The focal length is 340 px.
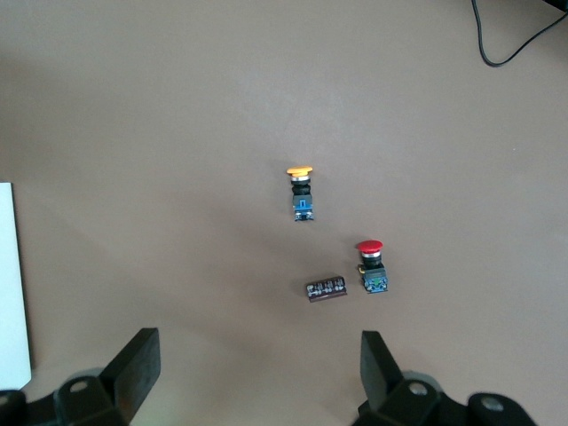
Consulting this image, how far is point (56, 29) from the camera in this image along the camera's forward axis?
526mm

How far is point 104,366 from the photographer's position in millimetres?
603

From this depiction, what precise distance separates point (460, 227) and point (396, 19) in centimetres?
33.2

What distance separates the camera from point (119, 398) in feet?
0.377

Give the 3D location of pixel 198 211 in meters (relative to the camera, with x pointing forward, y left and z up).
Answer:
(0.558, 0.143, 0.004)

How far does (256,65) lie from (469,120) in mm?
337

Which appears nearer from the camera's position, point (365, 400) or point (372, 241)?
point (372, 241)

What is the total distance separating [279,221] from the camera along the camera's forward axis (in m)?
0.554

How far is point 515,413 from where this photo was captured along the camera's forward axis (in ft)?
0.306

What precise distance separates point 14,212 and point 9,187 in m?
0.043

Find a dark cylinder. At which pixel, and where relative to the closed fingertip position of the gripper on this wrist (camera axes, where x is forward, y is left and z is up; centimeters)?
(327, 288), offset (37.6, -7.5, -5.7)

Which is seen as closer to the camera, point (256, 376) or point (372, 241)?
point (372, 241)

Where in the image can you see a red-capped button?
[372,264]

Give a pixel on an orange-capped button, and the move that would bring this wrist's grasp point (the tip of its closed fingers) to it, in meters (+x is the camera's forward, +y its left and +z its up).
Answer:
(301, 192), offset (0.354, -0.033, 0.093)

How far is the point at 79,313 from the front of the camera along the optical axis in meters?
0.591

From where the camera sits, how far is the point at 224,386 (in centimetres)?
59.9

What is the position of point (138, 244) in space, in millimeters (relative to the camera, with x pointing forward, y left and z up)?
(569, 245, -50)

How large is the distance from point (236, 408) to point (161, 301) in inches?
9.16

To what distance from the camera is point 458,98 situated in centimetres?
51.6

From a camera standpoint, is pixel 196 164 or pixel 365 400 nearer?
pixel 196 164
